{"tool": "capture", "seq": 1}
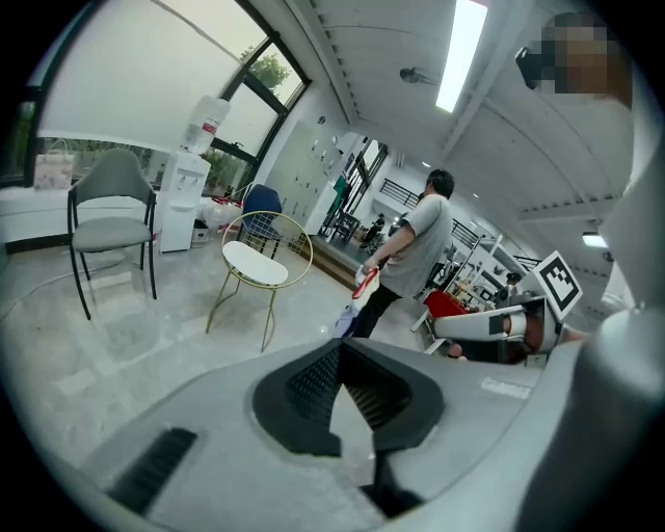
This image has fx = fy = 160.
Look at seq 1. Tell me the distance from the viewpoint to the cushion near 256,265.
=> 0.85 m
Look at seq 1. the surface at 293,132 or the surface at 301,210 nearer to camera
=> the surface at 293,132
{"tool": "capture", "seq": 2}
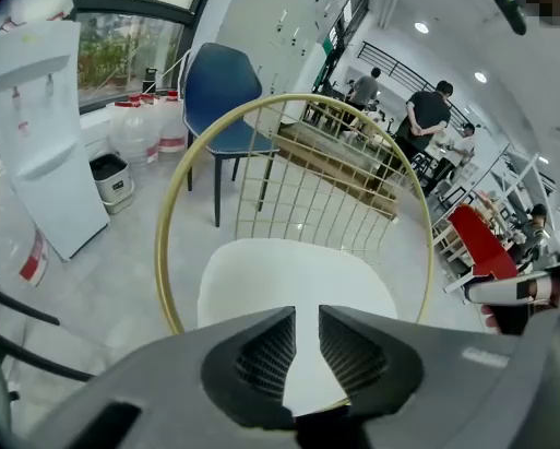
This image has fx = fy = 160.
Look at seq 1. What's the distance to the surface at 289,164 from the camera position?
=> 1.85 m
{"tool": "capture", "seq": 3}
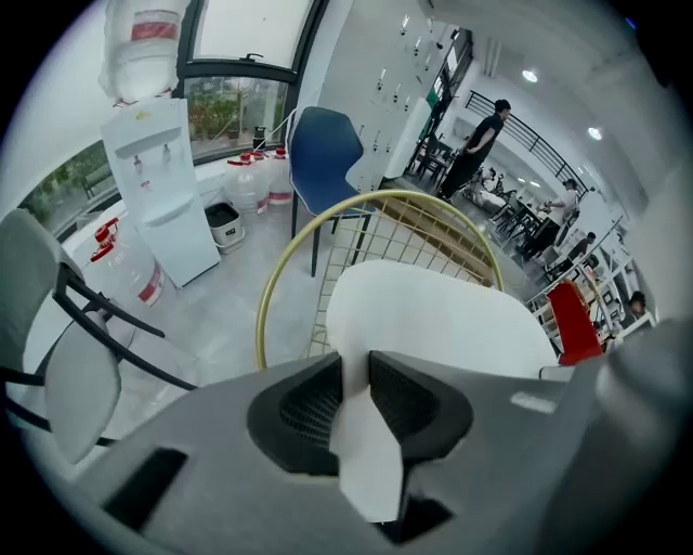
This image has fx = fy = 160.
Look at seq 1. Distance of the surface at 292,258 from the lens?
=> 2.40 m
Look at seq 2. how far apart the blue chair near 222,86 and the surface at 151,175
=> 0.67 m
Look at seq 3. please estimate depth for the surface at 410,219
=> 1.72 m
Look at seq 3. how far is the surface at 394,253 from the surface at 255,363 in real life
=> 1.27 m
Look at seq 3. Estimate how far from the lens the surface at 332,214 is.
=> 0.25 m
